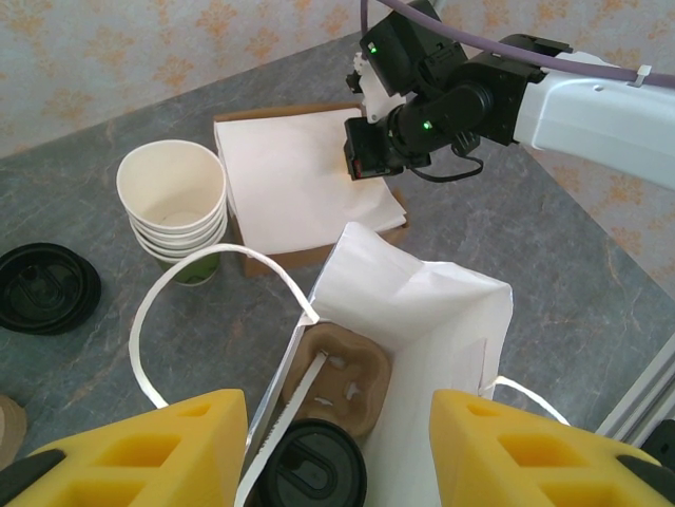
In a mirrored copy of the camera image, which side of the coffee would the stacked cups appear on: left or right? -> right
Would a line sliding down from the top of the photo reach the pulp carrier before the stacked cups? -> no
Which direction, left or right, in the image should the handle be carried to place it onto the pulp carrier? -> right
With x counting up from the image's left edge, would assigning the pulp carrier's x to the stacked cups by mistake give an x that is too large or too small? -> too large
Seen from the wrist camera, should the robot steer its gripper left or right to retreat from the handle? -> right
